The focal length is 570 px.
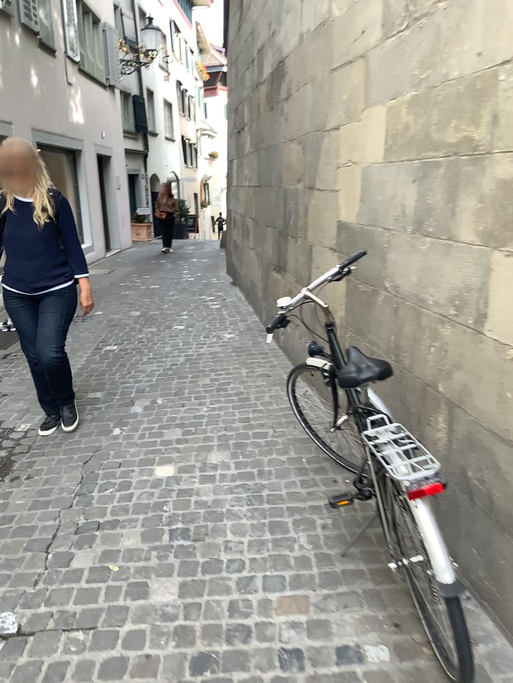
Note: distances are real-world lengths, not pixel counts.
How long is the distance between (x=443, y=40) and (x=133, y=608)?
2385 millimetres

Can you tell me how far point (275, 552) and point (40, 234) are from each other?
7.03ft

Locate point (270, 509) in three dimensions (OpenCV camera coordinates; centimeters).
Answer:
(7, 80, 261)

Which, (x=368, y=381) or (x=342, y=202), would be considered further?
(x=342, y=202)

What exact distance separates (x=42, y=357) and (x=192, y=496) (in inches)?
51.9

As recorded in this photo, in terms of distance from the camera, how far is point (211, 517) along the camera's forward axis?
101 inches

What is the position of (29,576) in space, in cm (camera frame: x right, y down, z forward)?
(-89, 96, 227)

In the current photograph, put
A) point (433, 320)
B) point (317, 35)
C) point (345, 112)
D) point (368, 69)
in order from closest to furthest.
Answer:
point (433, 320), point (368, 69), point (345, 112), point (317, 35)

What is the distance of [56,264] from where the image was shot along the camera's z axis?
3.30m

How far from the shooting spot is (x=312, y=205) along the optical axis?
384 centimetres

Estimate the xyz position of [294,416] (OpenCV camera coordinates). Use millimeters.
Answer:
(237, 506, 3521)

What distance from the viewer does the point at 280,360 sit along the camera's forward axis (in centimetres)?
455

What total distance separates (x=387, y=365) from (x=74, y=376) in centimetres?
333

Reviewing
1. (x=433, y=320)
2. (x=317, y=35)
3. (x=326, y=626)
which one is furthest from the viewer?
(x=317, y=35)

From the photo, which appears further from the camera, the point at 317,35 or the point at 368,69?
the point at 317,35

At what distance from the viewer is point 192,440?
10.9 ft

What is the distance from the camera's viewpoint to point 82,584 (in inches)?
86.5

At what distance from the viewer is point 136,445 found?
3295 millimetres

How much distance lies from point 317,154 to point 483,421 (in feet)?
7.58

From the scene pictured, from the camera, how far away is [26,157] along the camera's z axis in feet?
10.2

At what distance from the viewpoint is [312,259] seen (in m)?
3.85

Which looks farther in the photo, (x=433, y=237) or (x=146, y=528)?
(x=146, y=528)

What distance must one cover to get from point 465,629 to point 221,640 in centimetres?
78
